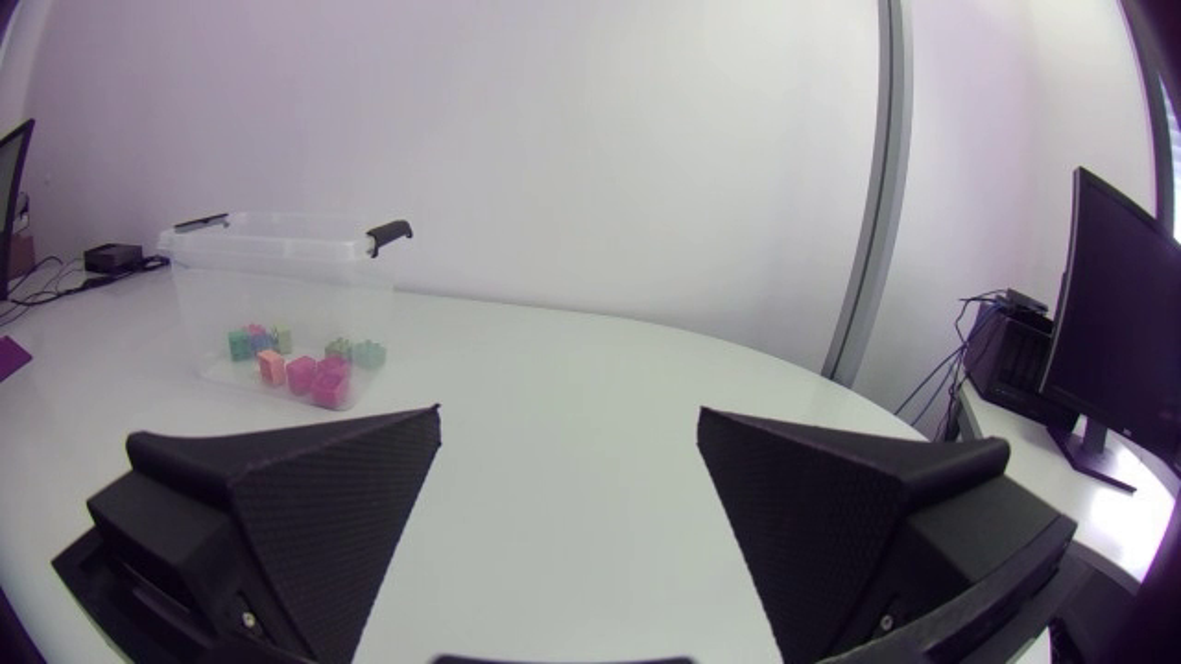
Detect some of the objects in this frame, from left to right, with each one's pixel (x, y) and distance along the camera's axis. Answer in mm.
green cube: [238, 340], 339 mm
pink cube: [270, 364], 353 mm
clear plastic bin: [296, 307], 333 mm
pink cube: [299, 371], 357 mm
pink cube: [329, 390], 368 mm
green cube: [368, 355], 423 mm

